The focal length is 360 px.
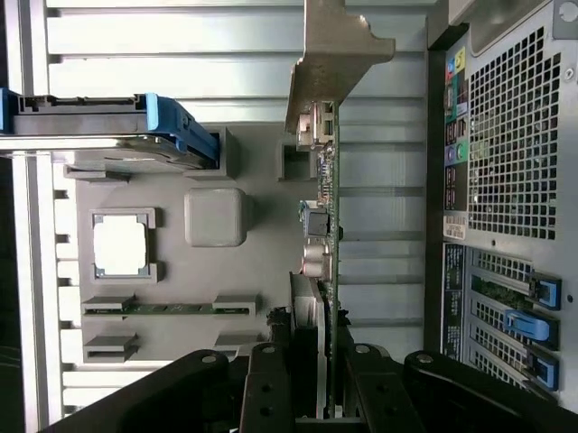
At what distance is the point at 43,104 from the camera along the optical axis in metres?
0.16

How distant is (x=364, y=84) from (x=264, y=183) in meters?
0.12

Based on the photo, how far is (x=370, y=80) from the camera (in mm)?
309

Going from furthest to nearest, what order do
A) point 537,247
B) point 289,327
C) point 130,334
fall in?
1. point 130,334
2. point 537,247
3. point 289,327

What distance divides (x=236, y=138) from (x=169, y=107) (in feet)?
0.50

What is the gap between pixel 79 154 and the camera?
0.18 meters

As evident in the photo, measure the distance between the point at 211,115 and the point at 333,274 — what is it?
0.23 meters

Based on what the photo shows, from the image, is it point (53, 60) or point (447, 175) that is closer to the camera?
point (447, 175)

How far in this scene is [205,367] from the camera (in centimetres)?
9.5

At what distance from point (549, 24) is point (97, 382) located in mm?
426

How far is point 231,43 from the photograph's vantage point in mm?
310

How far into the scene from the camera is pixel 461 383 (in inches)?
3.52

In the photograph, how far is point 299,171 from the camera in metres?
0.29

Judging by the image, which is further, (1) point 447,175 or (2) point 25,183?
(2) point 25,183

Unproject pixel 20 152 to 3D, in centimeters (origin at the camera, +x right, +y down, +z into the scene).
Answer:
(-13.7, -3.5, 18.0)

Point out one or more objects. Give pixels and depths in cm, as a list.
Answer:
- gpu [323, 225]: 13.9 cm
- pale silvery bracket [339, 44]: 9.3 cm
- matte grey moulded tray [218, 161]: 27.8 cm

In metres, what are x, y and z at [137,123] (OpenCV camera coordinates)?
(-0.068, -0.045, 0.161)

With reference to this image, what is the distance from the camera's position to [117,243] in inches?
11.72
